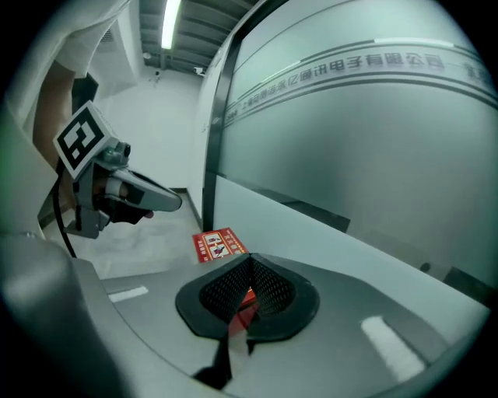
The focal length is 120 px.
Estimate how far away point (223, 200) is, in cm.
94.5
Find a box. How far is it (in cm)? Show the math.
Position in the image: (219, 244)
Endpoints: (195, 249), (238, 239)
Span in the image = sqrt((238 - 195)^2 + (249 - 239)^2) = 44 px
True span ≈ 18.4 cm
Distance = focal length * true span / span in the image = 120 * 18.4 / 44 = 50.2 cm
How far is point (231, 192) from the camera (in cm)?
82.0
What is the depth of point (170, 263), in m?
0.884
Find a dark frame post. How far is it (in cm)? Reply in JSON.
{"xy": [214, 133], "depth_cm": 98.2}
